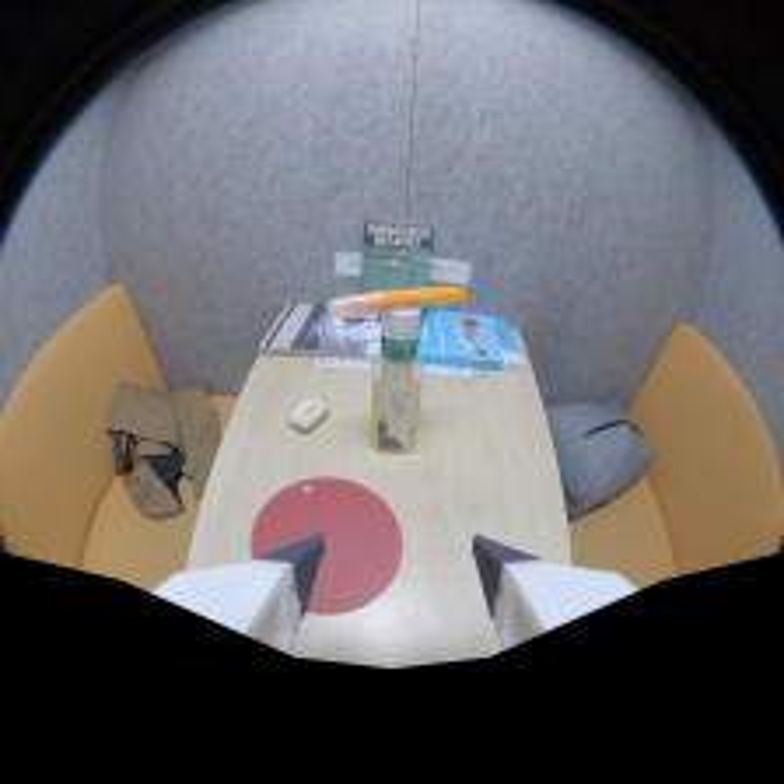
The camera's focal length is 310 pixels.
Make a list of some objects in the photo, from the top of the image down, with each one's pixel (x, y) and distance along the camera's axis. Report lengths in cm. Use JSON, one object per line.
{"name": "green book", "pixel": [393, 257], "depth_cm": 58.0}
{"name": "orange marker", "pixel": [369, 302], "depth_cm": 28.0}
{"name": "magazine", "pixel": [316, 330], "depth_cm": 60.7}
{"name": "blue book", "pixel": [446, 337], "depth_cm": 60.4}
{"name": "clear bottle", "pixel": [397, 372], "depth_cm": 32.8}
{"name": "gray bag", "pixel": [600, 449], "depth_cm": 58.0}
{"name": "red round mat", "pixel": [362, 537], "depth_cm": 32.1}

